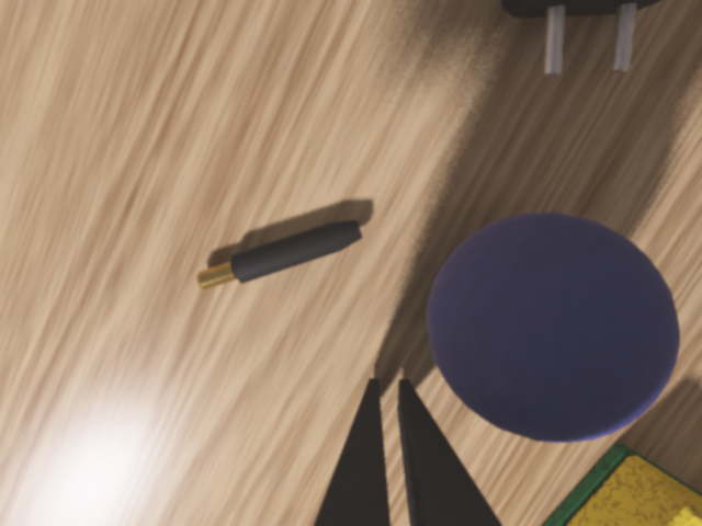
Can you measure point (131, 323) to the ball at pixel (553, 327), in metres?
I get 0.112 metres.
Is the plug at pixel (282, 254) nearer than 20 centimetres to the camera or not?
Yes
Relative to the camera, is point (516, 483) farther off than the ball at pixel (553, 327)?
Yes
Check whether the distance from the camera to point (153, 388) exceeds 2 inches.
Yes
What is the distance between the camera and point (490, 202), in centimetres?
Estimated at 12.5 centimetres.
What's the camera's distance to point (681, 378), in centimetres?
Depth: 15.4 centimetres.
